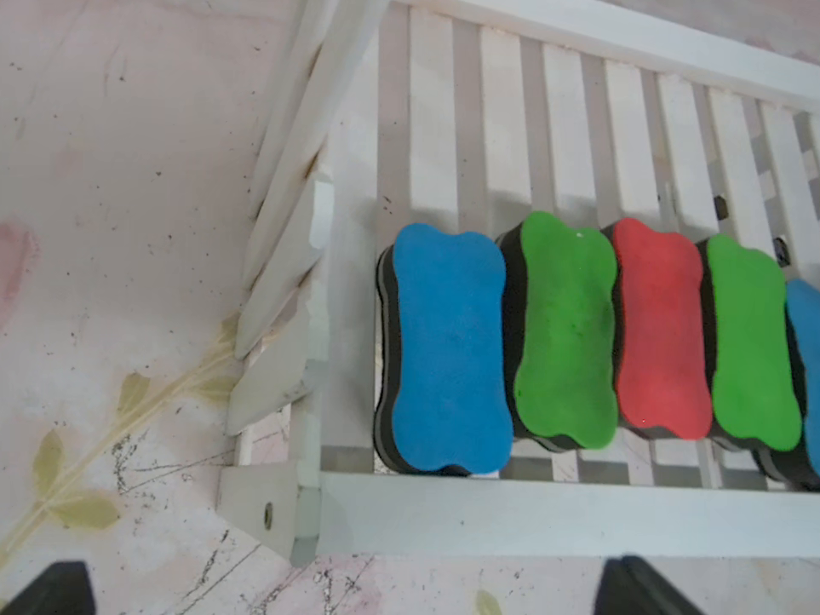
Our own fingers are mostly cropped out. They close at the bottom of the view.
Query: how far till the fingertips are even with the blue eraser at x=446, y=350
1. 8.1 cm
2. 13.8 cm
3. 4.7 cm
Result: 1. 8.1 cm
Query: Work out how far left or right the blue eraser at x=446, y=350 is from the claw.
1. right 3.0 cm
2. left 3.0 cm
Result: 1. right 3.0 cm
